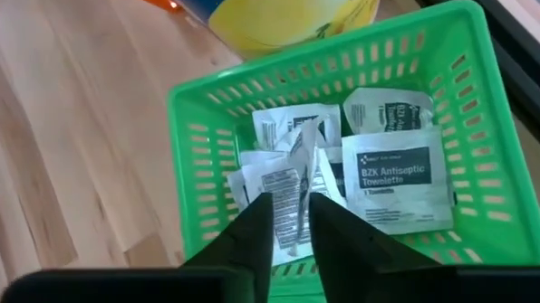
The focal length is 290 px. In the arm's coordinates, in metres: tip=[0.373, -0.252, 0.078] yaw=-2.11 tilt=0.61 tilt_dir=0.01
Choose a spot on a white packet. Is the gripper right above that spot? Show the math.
White packet: pixel (288, 191)
Spot straight below the gripper: (327, 200)
Offset right in the image ≈ -0.014 m
Offset up in the image ≈ 0.004 m
Image right, in the arm's axes = (cos(yaw), sin(yaw)) = (cos(-2.11), sin(-2.11)) = (-0.513, -0.858)
Image up, in the arm's axes = (-sin(yaw), cos(yaw)) = (0.858, -0.513)
Move = offset right · image right + offset up · image up = -0.014 · (-0.513, -0.858) + 0.004 · (0.858, -0.513) = (0.011, 0.010) m
Target = tip + move = (0.373, -0.252) + (0.011, 0.010) = (0.384, -0.242) m
Length of the move = √(0.011² + 0.010²) = 0.015 m
Lined up (within 0.02 m)? 0.015 < 0.02, so yes
